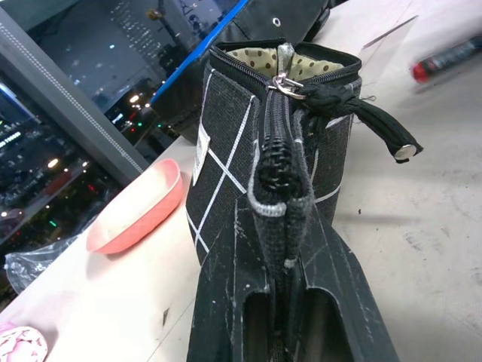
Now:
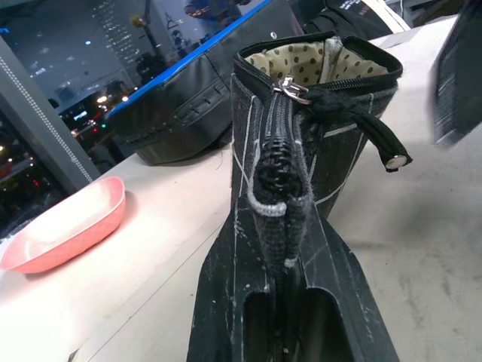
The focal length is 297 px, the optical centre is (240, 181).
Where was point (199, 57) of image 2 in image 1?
[228, 25]
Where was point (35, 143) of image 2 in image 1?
[89, 146]
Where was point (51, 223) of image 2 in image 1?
[119, 209]
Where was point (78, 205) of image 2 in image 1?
[139, 190]
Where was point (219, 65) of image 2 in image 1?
[249, 30]
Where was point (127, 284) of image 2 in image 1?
hidden
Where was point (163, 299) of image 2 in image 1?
hidden
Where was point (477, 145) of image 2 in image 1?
out of view
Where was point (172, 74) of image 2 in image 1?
[205, 47]
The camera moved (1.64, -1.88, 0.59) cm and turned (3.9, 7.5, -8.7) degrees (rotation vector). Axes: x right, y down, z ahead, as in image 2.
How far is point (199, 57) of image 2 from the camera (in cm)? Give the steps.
Same point in image 1: (228, 25)
Lens distortion: small
Without the rotation = (228, 25) rotated by (-3.9, -7.5, 8.7) degrees = (212, 46)
Parallax in x = 212 - 199 = 13 px
Pixels from centre = 212 - 240 = -28 px
Depth = (focal length * move right - pixels from centre * move ahead) / parallax = (297 * 1.64 - (-28) * 0.59) / 13 = (487.08 - (-16.52)) / 13 = 503.6 / 13 = 38.7 cm
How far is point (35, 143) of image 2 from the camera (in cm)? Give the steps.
Same point in image 1: (89, 146)
Lens distortion: small
Without the rotation = (89, 146) rotated by (-3.9, -7.5, 8.7) degrees = (44, 137)
Parallax in x = 44 - 35 = 9 px, too small to triangulate
Estimated depth ~ 72.3 cm
